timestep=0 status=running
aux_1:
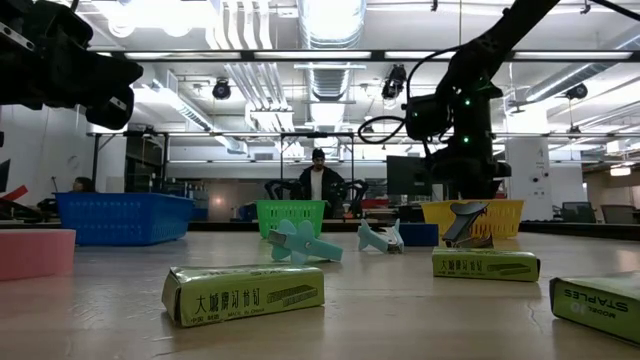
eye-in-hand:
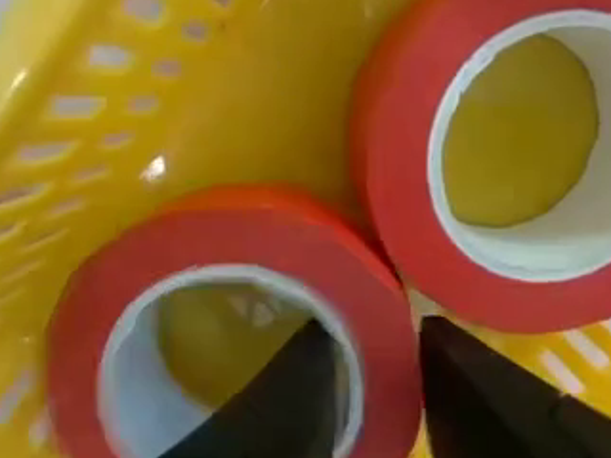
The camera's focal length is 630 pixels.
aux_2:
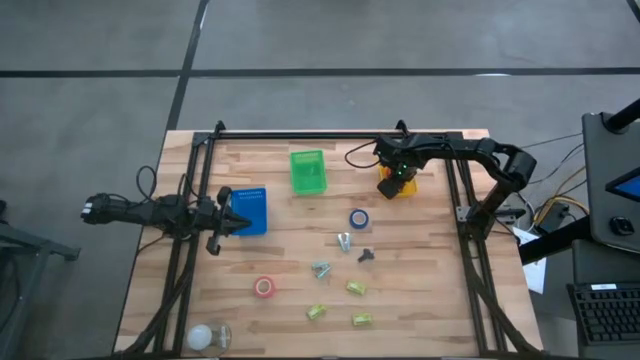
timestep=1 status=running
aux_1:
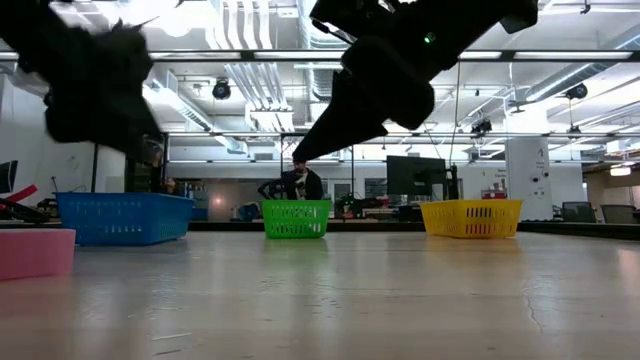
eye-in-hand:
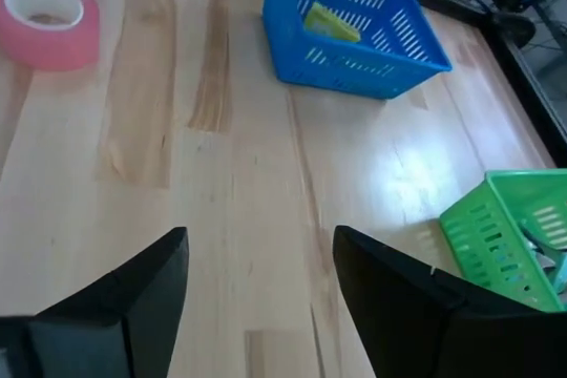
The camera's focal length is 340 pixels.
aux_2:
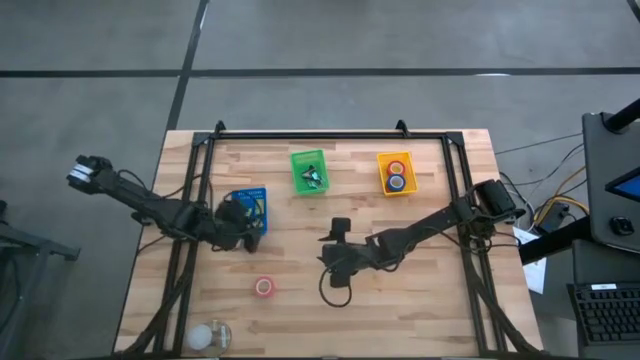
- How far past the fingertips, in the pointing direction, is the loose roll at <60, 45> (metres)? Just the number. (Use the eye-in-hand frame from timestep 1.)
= 0.124
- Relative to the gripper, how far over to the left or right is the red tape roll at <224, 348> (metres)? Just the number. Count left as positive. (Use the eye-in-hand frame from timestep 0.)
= 0.032
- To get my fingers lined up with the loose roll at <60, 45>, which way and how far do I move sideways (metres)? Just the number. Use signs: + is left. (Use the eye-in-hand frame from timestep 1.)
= 0.116
